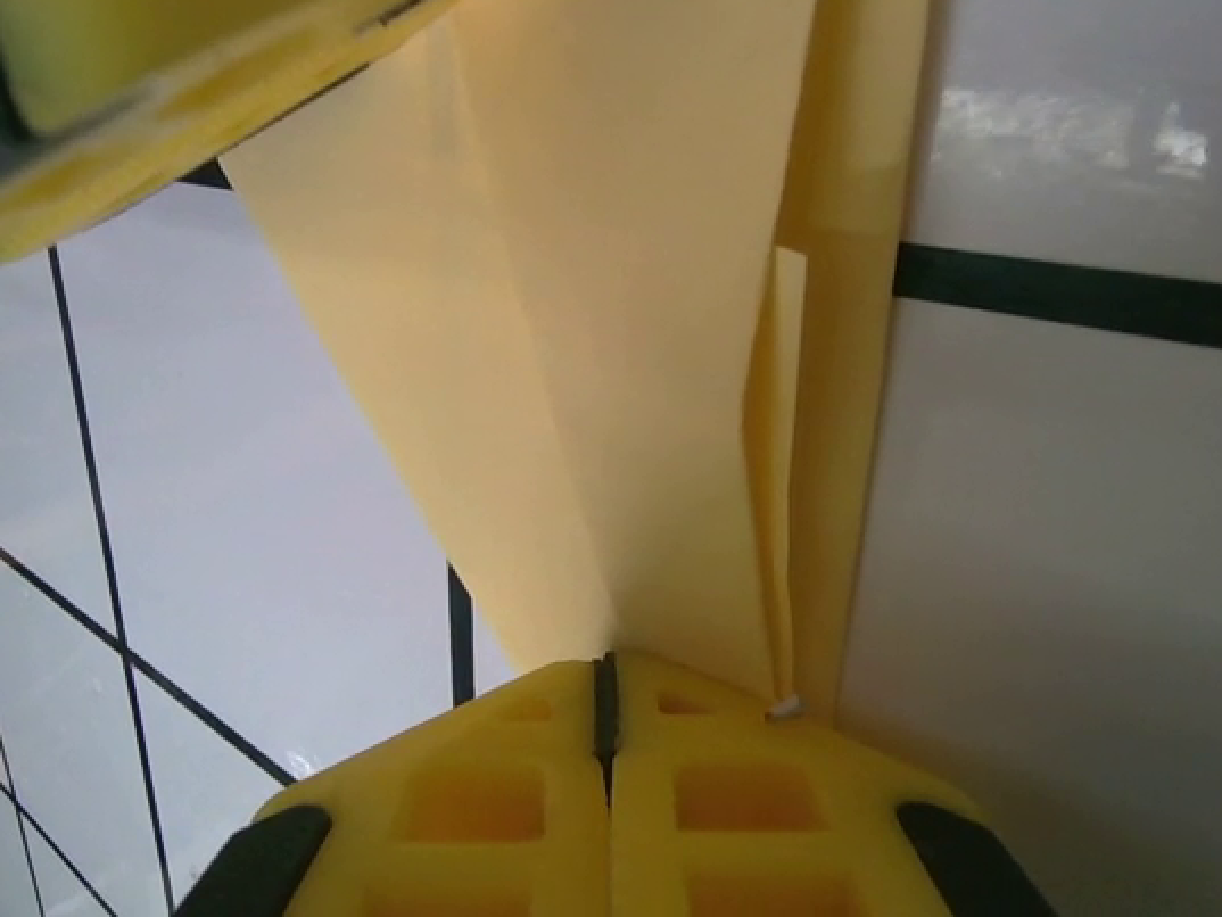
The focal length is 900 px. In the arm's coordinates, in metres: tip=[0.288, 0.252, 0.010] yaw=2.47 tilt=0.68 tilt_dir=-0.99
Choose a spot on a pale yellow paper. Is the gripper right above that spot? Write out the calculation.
Pale yellow paper: pixel (542, 335)
Spot straight below the gripper: (625, 700)
Error right in the picture ~ -0.007 m
Error up in the picture ~ 0.039 m
Picture right, in the arm's axes = (cos(yaw), sin(yaw)) = (cos(2.47), sin(2.47)) = (-0.783, 0.622)
Picture up, in the arm's axes = (-sin(yaw), cos(yaw)) = (-0.622, -0.783)
Move = error right * picture right + error up * picture up = -0.007 * (-0.783, 0.622) + 0.039 * (-0.622, -0.783) = (-0.019, -0.035) m
Goal = tip + move = (0.288, 0.252) + (-0.019, -0.035) = (0.269, 0.217) m
Length of the move = sqrt((-0.019)**2 + (-0.035)**2) = 0.040 m
Lined up (within 0.02 m)? 0.040 >= 0.02, so no
